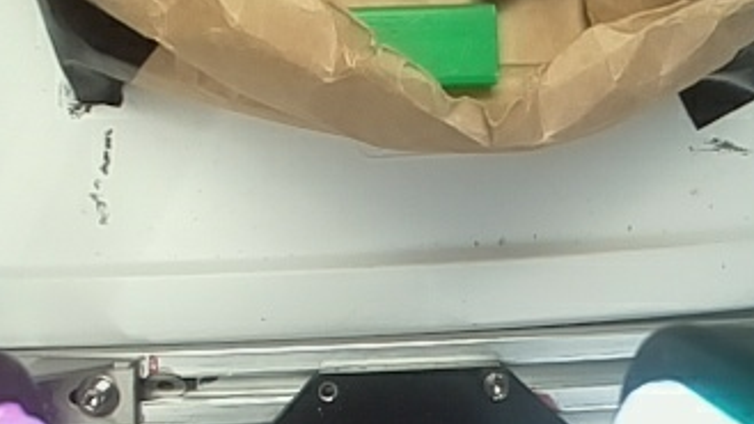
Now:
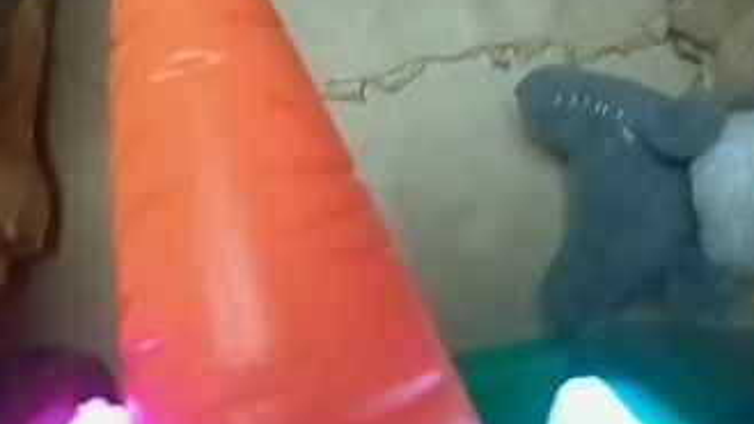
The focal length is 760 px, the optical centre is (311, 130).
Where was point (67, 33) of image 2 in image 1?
out of view
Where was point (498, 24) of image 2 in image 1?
out of view
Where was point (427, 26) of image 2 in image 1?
out of view
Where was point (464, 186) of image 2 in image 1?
out of view
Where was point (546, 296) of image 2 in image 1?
out of view
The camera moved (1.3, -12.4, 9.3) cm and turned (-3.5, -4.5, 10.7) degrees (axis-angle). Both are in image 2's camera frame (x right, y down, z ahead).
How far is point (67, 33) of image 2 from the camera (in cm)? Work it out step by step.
Match in image 1: out of view, so can't triangulate
Estimated depth ≈ 20.1 cm
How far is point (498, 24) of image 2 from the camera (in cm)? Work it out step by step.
Match in image 1: out of view, so can't triangulate
Estimated depth ≈ 18.7 cm
